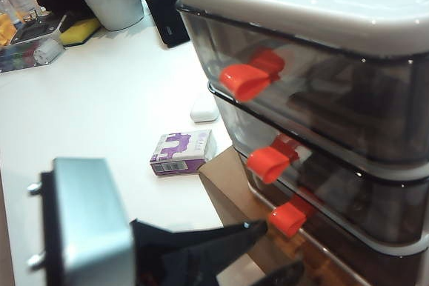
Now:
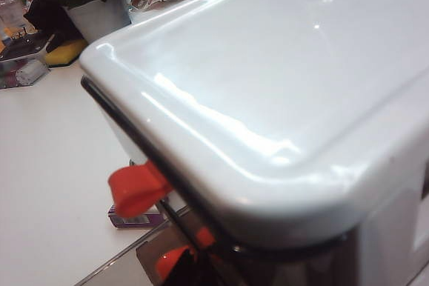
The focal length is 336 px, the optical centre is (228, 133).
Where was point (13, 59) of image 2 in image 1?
[29, 40]
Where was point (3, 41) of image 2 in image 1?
[14, 25]
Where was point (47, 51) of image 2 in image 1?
[61, 31]
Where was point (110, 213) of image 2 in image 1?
[151, 162]
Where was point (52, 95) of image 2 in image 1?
[73, 71]
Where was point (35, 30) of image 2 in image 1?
[47, 12]
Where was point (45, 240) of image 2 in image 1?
hidden
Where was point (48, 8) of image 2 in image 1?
out of view
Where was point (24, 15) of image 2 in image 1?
out of view
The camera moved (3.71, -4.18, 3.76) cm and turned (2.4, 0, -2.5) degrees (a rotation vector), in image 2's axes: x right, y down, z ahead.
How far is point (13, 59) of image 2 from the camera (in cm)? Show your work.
Match in image 1: (29, 40)
Lens distortion: small
With the camera's turn undone = (29, 40) rotated by (-2.4, 0, 2.5) degrees = (35, 47)
Parallax in x = 35 - 13 = 22 px
Pixels from centre = 35 - 228 = -193 px
Depth = (focal length * move right - pixels from centre * move ahead) / parallax = (336 * 3.71 - (-193) * 3.76) / 22 = (1246.56 - (-725.68)) / 22 = 1972.24 / 22 = 89.6 cm
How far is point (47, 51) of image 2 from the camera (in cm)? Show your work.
Match in image 1: (61, 31)
Lens distortion: small
With the camera's turn undone = (61, 31) rotated by (-2.4, 0, 2.5) degrees = (67, 39)
Parallax in x = 67 - 47 = 20 px
Pixels from centre = 67 - 228 = -161 px
Depth = (focal length * move right - pixels from centre * move ahead) / parallax = (336 * 3.71 - (-161) * 3.76) / 20 = (1246.56 - (-605.36)) / 20 = 1851.92 / 20 = 92.6 cm
